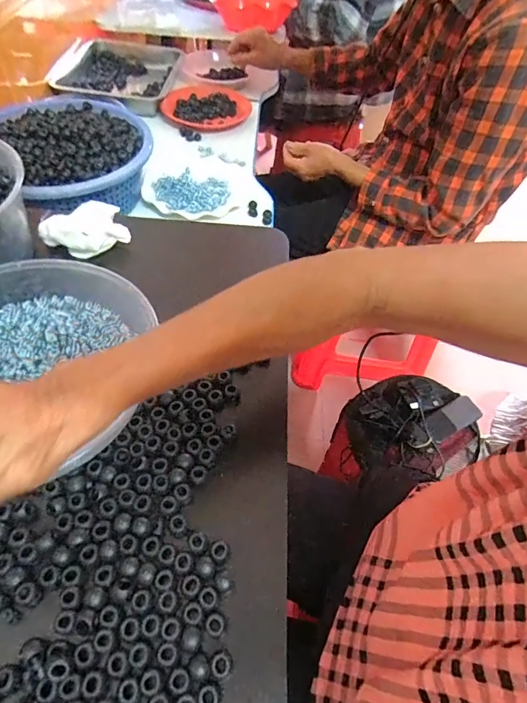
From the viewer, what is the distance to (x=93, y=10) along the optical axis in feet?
3.838

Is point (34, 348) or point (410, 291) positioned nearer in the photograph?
point (410, 291)

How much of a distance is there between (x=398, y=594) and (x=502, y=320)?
23.9 centimetres

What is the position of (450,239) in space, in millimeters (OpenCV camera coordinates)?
(369, -221, 819)

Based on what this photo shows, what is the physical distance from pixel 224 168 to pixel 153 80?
51.0 centimetres

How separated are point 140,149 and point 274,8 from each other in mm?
730

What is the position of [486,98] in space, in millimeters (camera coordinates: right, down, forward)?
(324, -367, 603)

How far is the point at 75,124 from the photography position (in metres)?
0.644

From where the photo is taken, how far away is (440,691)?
0.248 metres

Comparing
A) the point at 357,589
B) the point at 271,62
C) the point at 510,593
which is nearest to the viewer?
the point at 510,593

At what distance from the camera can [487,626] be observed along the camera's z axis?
0.803ft

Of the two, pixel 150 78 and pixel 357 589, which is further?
pixel 150 78

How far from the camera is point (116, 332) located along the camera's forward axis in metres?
0.402

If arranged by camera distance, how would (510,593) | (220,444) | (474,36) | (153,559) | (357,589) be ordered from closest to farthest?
(510,593), (153,559), (220,444), (357,589), (474,36)

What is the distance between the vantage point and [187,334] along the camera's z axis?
0.816 ft

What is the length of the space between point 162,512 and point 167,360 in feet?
0.448

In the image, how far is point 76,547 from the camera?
0.297 metres

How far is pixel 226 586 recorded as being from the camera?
28.8cm

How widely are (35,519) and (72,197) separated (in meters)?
0.460

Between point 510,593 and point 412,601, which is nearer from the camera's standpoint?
point 510,593

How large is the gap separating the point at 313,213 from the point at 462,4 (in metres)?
0.506

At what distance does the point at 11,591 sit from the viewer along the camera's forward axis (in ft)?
0.918

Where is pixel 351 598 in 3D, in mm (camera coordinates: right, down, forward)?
(81, 228, 385)
